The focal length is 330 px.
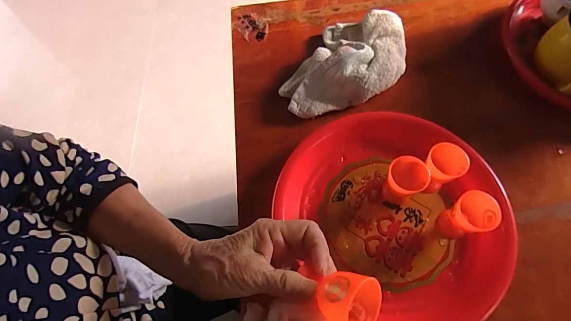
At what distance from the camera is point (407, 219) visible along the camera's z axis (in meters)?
0.388

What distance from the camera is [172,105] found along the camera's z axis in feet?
3.617

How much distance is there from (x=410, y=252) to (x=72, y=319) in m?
0.329

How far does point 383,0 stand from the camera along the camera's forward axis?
547 mm

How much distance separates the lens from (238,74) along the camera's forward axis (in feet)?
1.611

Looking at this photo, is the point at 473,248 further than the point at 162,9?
No

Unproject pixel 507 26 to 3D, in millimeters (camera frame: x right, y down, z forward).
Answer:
(333, -201, 500)

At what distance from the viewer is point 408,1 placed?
1.786ft

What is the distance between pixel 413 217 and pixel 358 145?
11.0cm

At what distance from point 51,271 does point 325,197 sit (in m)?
0.281

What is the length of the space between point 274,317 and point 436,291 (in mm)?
201

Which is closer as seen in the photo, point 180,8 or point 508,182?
point 508,182

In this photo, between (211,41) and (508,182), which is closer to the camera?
(508,182)

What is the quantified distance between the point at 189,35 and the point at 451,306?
3.827 feet

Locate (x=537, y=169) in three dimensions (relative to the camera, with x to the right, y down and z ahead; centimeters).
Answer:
(31.3, 1.1, 41.3)

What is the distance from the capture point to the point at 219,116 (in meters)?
1.078

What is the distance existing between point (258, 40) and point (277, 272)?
386 millimetres

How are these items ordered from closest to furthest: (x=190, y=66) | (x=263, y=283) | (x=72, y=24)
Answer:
(x=263, y=283) < (x=190, y=66) < (x=72, y=24)

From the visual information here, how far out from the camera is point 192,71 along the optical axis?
45.44 inches

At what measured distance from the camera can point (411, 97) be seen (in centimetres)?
45.5

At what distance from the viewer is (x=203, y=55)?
1.172 m

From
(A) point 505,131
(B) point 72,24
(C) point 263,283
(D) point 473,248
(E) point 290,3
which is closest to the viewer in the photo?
(C) point 263,283

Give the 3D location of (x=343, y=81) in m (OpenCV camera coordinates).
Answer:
(0.077, -0.104, 0.438)
